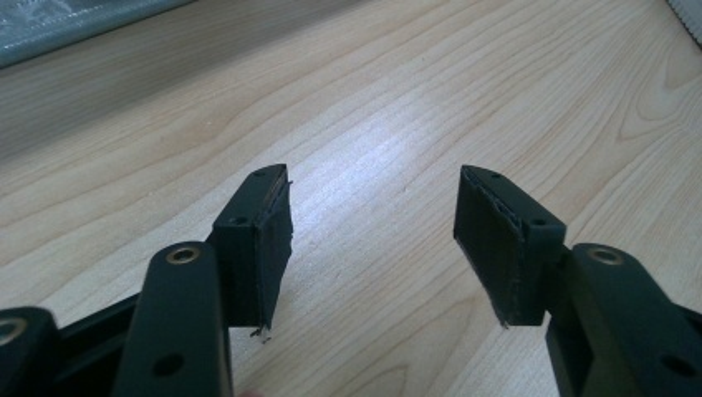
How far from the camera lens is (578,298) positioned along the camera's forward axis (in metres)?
0.067

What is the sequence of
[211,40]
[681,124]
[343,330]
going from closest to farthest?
[343,330]
[211,40]
[681,124]

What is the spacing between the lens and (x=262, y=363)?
0.125 metres

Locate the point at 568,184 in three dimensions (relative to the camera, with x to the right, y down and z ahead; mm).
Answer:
(112, -7, 185)

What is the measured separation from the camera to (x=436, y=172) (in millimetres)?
172

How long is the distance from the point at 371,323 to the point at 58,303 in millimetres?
109

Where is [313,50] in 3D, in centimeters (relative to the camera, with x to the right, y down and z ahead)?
(-2.0, -7.8, 18.9)

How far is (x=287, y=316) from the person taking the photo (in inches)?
5.23

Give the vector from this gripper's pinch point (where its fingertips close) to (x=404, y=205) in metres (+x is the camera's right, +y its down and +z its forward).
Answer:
(0.014, 0.001, 0.050)

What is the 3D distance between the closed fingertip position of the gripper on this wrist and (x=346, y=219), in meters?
0.044

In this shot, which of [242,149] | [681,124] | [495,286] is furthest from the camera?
[681,124]

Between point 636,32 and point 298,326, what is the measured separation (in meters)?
0.304

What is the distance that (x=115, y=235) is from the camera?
0.437ft

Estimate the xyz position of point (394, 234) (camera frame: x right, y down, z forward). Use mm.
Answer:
(19, 15, 155)

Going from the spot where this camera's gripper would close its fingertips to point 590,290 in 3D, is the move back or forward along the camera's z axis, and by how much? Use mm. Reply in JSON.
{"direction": "back", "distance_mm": 48}

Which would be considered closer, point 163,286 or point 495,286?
point 163,286

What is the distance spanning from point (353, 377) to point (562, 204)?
0.430ft

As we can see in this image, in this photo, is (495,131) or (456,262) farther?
(495,131)

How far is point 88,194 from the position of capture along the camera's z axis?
0.450 feet

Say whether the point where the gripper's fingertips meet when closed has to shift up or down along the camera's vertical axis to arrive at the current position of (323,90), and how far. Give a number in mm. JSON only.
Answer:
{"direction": "up", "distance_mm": 56}

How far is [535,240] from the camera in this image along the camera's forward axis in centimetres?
7.7

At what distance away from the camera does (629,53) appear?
24.2 cm

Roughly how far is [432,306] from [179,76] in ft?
0.501

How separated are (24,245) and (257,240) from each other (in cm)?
10.7

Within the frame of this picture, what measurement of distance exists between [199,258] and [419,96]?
0.151 m

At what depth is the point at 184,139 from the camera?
0.154m

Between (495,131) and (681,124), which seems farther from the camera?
(681,124)
